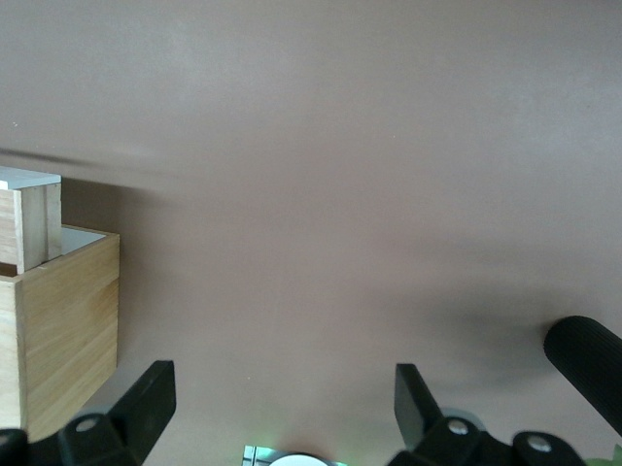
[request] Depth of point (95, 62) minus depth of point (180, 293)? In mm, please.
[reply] -91 millimeters
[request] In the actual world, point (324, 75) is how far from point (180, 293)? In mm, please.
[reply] 406 millimeters
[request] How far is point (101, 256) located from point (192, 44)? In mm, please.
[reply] 334 millimeters
